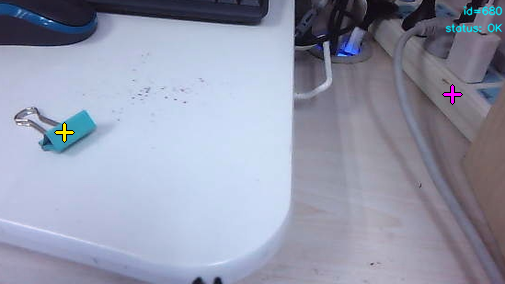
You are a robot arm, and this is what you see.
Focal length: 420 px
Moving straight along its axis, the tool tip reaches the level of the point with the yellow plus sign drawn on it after 0.121 metres.
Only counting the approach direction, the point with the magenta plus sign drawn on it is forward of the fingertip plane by 0.259 metres.
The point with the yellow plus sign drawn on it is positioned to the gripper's left.
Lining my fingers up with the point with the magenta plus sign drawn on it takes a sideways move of 0.176 metres to the right.
